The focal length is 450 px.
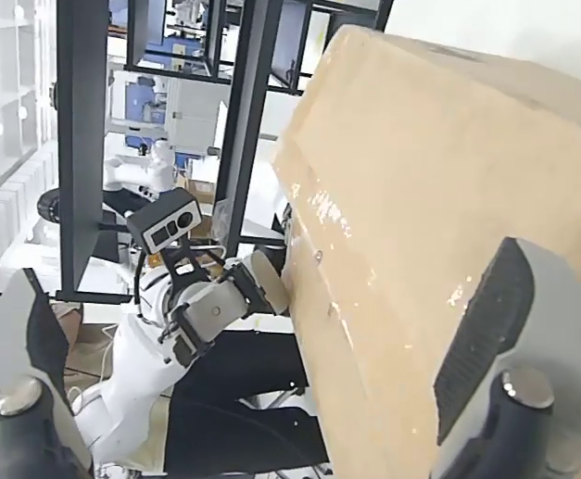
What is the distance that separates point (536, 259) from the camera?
8.9 cm

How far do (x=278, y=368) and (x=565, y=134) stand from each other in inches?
40.37

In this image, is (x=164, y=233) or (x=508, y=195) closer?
(x=508, y=195)

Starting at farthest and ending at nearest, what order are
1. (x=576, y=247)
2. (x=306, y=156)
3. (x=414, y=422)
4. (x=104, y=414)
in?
(x=104, y=414)
(x=306, y=156)
(x=414, y=422)
(x=576, y=247)

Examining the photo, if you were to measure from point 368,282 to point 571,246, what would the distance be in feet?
0.355

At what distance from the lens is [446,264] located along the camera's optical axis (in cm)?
17.3

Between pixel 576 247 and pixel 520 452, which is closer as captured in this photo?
pixel 520 452

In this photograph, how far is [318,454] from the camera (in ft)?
3.522

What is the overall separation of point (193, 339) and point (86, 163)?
1.965 ft

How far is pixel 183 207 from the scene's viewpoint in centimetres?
41.8

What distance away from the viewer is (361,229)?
0.240 meters

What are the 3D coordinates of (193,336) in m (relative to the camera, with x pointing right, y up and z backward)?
(-0.091, -0.094, -0.410)

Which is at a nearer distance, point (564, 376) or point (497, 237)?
point (564, 376)

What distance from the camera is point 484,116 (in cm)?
17.0

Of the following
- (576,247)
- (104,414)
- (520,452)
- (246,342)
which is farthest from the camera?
(246,342)

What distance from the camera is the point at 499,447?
0.068 metres

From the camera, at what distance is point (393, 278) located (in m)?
0.203

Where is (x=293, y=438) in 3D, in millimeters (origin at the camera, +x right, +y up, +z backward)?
(2, -474, -1052)

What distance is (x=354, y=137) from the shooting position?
0.881ft

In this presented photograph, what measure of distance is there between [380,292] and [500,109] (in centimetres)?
9.5

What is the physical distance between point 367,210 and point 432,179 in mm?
51

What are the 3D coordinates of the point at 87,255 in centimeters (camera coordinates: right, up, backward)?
(-44.3, -4.6, -96.1)

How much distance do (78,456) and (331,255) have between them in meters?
0.203
